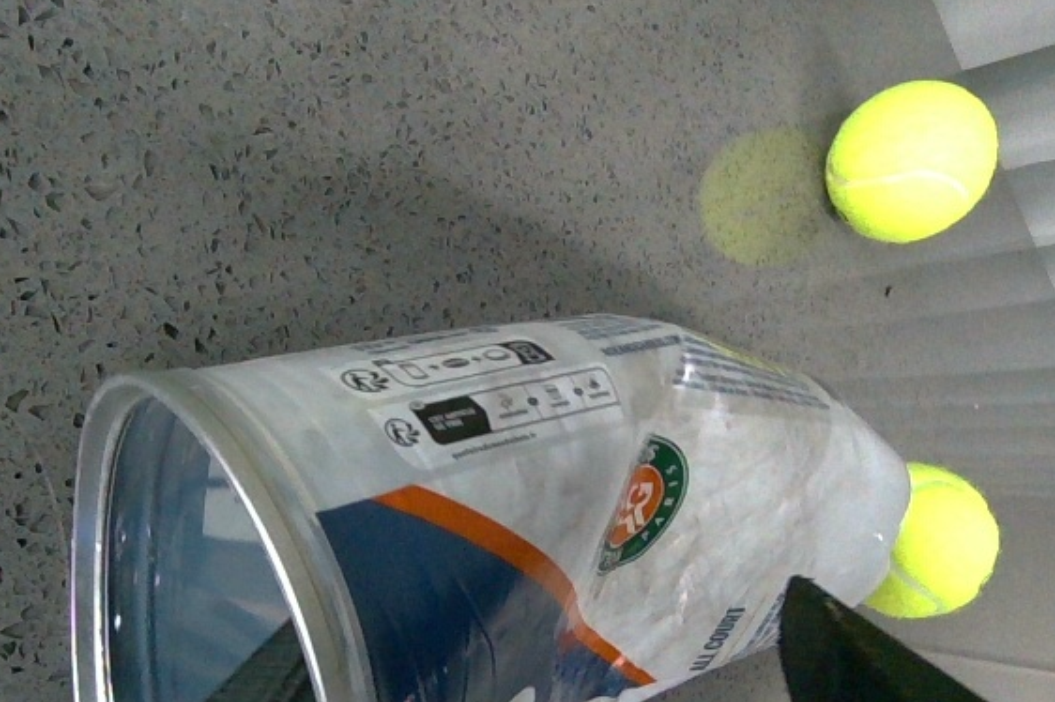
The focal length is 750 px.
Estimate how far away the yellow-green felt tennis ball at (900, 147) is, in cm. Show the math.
Real size ≈ 6.3 cm
Endpoints: (859, 106), (965, 213)
Size in the image = √((965 - 859)² + (213 - 106)²) = 151 px
Depth = focal length · real size / size in the image = 750 · 6.3 / 151 = 31.3 cm
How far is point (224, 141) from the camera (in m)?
0.138
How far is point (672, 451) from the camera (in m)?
0.137
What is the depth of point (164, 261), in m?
0.130
